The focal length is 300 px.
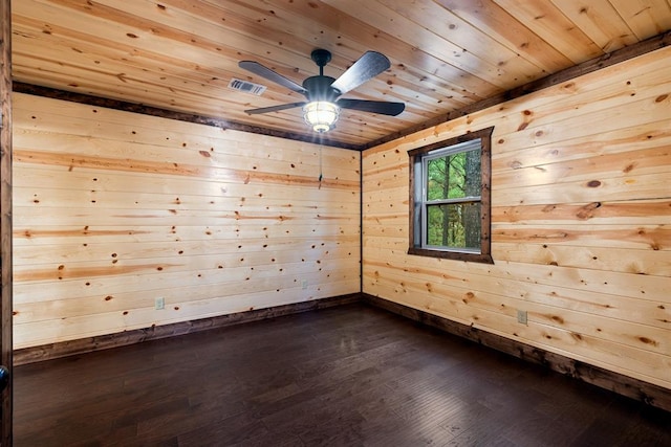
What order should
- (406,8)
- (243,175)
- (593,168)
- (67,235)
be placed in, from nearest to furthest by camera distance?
(406,8) < (593,168) < (67,235) < (243,175)

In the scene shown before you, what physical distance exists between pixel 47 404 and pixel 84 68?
2.61 m

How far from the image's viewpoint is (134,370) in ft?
8.52

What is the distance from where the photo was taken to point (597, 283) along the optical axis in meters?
2.31

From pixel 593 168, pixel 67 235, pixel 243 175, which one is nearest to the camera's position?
pixel 593 168

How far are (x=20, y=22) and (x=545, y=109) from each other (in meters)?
3.95

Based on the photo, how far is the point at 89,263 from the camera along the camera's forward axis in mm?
2980

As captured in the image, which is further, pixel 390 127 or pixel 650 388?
pixel 390 127

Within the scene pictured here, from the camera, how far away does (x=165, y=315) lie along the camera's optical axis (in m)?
3.32

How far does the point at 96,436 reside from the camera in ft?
5.97

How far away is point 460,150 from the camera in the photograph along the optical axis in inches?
137

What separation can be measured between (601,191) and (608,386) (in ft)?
4.91

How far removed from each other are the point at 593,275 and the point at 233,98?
11.7 feet

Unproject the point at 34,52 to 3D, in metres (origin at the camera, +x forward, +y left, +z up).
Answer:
(2.25, 2.29, 1.30)

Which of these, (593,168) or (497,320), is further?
(497,320)

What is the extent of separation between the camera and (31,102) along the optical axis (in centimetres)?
275

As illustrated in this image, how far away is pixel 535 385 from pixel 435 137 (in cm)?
266

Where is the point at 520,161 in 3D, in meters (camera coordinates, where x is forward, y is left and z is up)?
(2.78, -1.73, 0.58)

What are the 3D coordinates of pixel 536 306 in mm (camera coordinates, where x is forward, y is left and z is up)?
(2668, -1809, -746)

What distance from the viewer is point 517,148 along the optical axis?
9.18 feet

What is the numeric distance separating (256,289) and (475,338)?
265cm

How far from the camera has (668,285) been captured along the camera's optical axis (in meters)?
2.01
